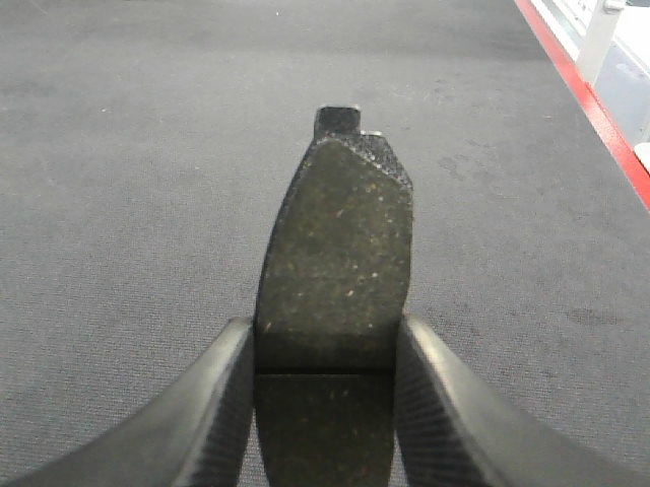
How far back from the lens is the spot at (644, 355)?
36.5 cm

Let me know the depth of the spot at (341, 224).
11.5 cm

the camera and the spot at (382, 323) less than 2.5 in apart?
no

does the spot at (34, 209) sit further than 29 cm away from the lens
yes

